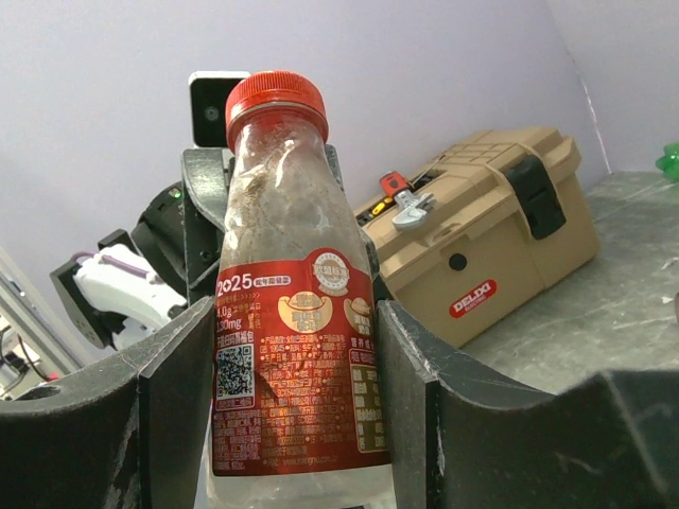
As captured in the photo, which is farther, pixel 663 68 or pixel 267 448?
pixel 663 68

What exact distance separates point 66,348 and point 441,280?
593mm

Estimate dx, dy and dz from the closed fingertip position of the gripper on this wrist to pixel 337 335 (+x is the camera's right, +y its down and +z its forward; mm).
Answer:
(12, 4, -24)

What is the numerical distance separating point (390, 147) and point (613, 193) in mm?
401

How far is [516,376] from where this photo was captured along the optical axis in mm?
579

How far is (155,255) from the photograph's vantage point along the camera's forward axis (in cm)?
34.1

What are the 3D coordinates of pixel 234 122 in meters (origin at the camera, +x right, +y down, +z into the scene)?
(-0.039, -0.049, 0.169)

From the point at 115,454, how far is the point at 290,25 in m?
0.771

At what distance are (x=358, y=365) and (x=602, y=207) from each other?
828 mm

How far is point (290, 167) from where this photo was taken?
0.152 metres

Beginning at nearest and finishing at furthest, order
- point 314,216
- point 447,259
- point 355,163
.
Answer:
point 314,216 → point 447,259 → point 355,163

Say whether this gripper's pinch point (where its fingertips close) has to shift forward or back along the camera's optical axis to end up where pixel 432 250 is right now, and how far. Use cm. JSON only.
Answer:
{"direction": "forward", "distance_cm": 44.5}

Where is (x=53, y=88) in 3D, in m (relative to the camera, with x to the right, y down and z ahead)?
(-0.432, -0.251, 0.670)

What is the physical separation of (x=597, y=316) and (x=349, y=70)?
1.718 ft

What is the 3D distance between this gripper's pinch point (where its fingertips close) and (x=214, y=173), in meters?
0.114

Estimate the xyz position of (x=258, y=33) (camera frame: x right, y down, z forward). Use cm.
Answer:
(-12.9, -35.1, 72.0)

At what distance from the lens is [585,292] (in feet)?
2.117

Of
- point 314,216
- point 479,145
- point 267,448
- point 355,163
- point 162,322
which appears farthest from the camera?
point 355,163

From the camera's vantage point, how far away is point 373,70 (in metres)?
0.775

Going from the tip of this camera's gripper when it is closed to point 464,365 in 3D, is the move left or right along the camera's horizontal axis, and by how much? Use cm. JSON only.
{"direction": "right", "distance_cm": 3.7}

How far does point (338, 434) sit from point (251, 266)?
0.051 meters

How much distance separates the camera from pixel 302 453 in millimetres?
110

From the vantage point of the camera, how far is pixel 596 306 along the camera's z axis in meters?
0.609

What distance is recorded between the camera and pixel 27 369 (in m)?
0.859

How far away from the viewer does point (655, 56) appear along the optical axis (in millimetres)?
716

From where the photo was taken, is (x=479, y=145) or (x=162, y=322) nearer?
(x=162, y=322)

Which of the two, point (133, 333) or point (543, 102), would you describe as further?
point (543, 102)
